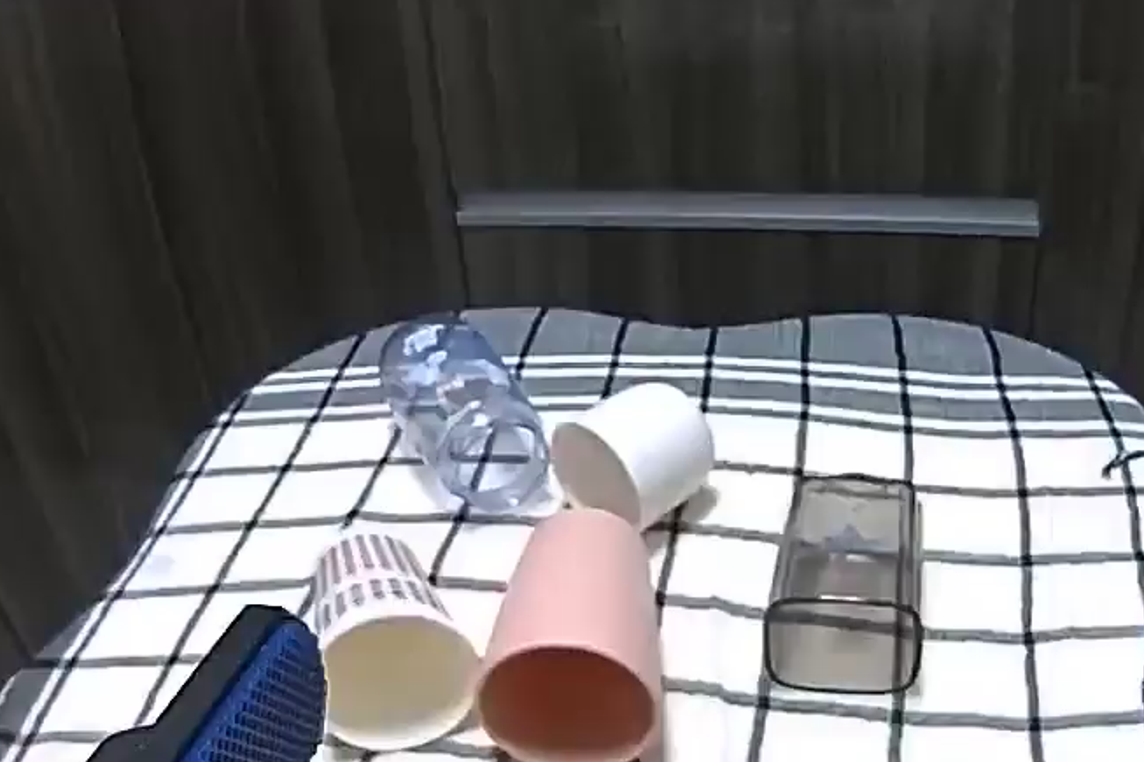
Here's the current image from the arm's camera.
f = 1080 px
will need to grip the white cup at pixel [643, 452], how wide is it
8.2 centimeters.

distance from camera to the pink cup at pixel [564, 698]?
42.1 centimeters.

